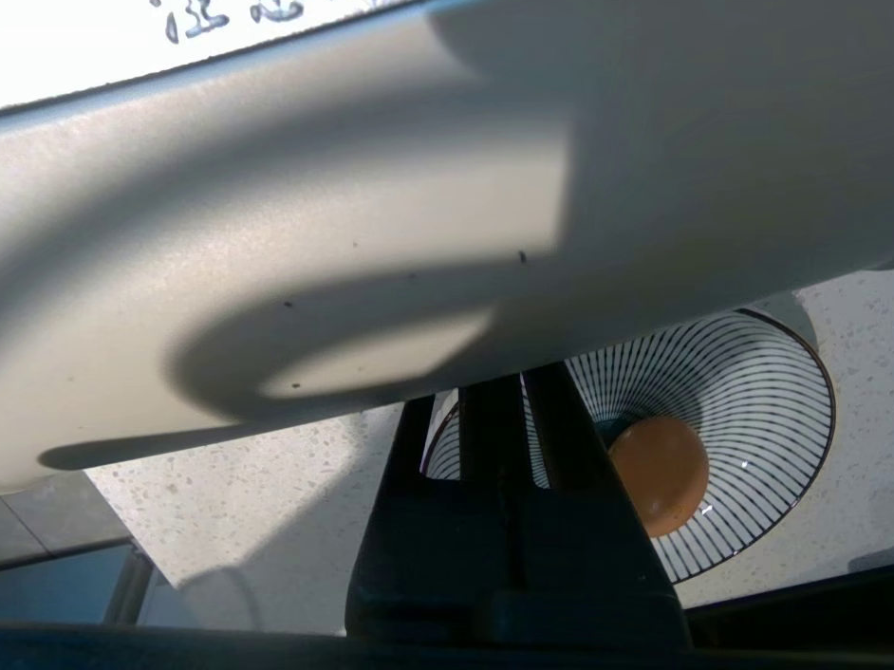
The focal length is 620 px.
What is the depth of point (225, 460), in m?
0.28
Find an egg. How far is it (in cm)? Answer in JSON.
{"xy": [658, 474], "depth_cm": 25.5}
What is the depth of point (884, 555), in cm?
37.8
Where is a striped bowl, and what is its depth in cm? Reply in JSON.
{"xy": [772, 394], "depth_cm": 26.6}
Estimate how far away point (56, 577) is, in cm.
142.5
